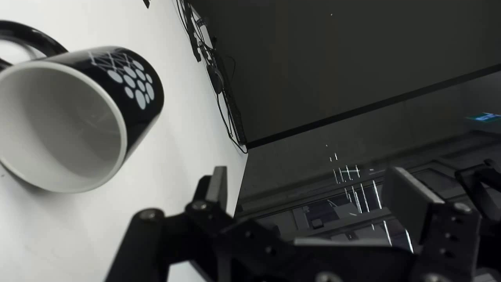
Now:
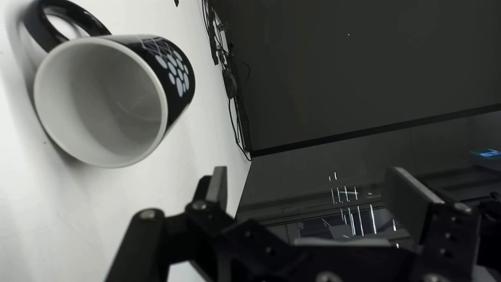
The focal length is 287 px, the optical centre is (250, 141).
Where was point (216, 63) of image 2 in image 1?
[199, 60]
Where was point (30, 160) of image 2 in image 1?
out of view
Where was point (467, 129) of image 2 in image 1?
[462, 95]
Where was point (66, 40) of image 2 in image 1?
[9, 65]
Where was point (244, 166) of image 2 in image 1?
[241, 159]
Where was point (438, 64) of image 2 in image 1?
[424, 33]
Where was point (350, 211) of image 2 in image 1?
[354, 189]
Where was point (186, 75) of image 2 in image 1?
[149, 85]
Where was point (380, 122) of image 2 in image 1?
[373, 99]
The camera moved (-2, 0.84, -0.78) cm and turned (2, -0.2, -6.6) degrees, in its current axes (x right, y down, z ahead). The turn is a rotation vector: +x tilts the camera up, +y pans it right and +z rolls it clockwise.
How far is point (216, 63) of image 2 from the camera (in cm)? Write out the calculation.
In image 1: (199, 60)
Lens distortion: small
Corrected for the turn = (199, 60) rotated by (-2, 0.2, 6.6) degrees = (209, 66)
Shift in x = 209 − 216 = -7 px, too small to triangulate
Depth ≈ 88.5 cm
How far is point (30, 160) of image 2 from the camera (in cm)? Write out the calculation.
In image 1: out of view, so can't triangulate
Depth ≈ 16.3 cm
